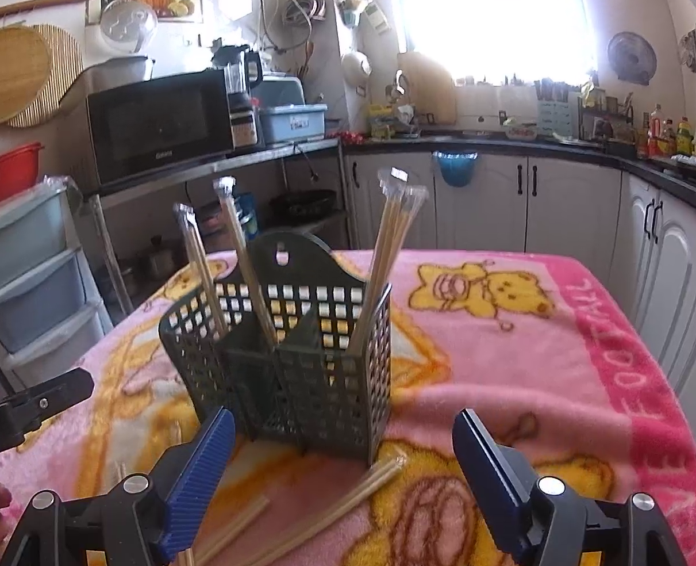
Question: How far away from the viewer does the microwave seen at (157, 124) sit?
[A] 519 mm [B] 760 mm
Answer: [B]

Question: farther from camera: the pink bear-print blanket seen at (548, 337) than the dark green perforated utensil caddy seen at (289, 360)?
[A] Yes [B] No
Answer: [A]

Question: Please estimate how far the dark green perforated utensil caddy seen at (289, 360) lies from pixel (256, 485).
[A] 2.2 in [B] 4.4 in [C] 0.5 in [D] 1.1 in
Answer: [B]

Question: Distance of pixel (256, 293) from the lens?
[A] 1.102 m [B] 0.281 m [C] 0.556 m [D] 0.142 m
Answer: [B]

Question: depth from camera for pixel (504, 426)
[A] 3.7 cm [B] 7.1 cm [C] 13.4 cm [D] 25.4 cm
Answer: [D]

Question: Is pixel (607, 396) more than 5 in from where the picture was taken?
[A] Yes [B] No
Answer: [A]

